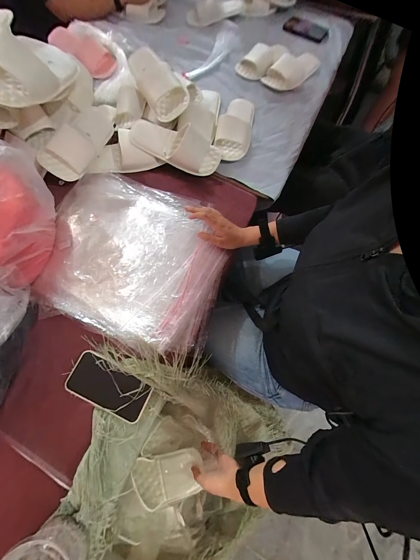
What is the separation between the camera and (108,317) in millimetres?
462

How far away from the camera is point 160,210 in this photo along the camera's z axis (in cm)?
56.6

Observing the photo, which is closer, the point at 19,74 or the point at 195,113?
the point at 19,74

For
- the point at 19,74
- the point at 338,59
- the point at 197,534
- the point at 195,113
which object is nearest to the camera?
the point at 19,74

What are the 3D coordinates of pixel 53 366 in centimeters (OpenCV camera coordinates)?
(-33.3, 18.4, 47.2)

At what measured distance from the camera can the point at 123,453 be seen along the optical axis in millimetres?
403

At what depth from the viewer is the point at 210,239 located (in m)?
0.53

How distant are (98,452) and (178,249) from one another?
421 mm

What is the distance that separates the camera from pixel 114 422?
415 mm

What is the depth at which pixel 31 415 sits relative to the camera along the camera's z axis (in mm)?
431

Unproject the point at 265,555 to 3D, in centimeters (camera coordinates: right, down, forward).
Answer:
(20.2, 100.0, 80.5)

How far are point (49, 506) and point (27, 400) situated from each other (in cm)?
18.2

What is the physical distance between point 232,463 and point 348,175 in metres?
0.91

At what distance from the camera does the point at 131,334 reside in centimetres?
44.9

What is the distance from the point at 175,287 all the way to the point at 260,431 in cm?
46.4

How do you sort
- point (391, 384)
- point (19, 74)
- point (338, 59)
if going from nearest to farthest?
point (391, 384), point (19, 74), point (338, 59)

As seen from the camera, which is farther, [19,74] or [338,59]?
[338,59]

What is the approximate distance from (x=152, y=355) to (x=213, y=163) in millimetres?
517

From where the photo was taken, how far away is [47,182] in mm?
545

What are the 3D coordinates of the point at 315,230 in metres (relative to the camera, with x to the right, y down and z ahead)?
(0.157, -0.074, 0.331)

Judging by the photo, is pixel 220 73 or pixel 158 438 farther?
pixel 220 73

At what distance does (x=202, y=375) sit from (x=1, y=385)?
1.206 feet

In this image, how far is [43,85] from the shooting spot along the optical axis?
476 mm
